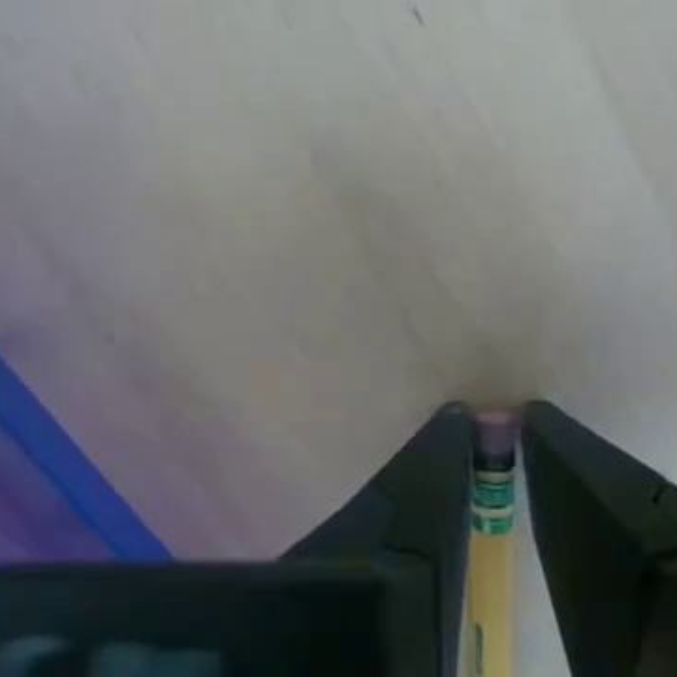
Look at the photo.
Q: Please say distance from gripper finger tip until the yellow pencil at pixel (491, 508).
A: 1.9 cm
